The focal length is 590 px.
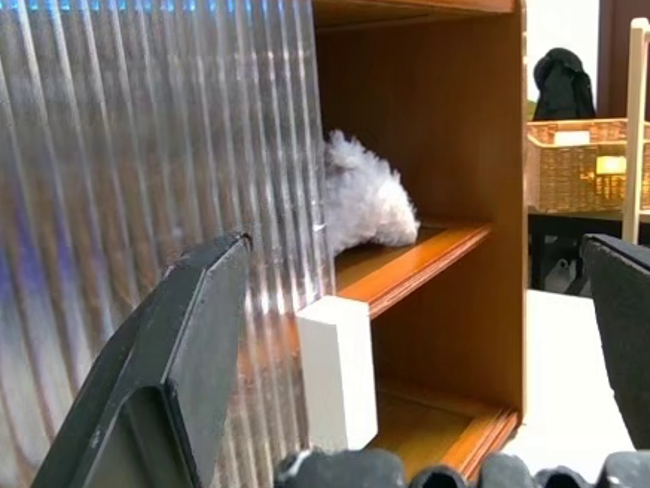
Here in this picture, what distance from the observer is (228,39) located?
0.21 meters

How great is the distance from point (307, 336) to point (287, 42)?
0.12 m

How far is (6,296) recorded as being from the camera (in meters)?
0.17

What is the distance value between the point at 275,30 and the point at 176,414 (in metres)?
0.18

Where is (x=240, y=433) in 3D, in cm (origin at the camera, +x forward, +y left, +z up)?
(23.4, 3.2, -7.3)

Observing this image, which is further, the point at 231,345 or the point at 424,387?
the point at 424,387

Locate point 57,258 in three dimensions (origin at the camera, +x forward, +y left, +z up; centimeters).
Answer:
(17.7, 7.7, -0.4)

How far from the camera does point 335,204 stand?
35.6 cm

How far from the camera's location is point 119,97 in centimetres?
18.6

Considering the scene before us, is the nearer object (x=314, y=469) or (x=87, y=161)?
(x=314, y=469)

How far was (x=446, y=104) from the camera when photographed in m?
0.40

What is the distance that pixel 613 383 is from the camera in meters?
0.10

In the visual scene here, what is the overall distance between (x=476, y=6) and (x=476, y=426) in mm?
297

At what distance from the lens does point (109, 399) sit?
0.238ft

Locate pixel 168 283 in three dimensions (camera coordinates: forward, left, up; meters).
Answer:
(0.090, 0.023, -0.006)

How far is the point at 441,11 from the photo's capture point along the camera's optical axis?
32.0cm

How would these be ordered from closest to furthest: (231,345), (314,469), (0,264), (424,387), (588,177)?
(314,469) < (231,345) < (0,264) < (424,387) < (588,177)

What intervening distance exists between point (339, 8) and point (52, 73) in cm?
16.6

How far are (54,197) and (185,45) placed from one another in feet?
0.22

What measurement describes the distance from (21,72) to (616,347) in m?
0.16

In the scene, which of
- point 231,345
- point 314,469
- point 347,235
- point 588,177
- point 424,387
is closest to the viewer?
point 314,469

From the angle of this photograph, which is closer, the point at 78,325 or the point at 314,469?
the point at 314,469

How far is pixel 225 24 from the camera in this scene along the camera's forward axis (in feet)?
0.69
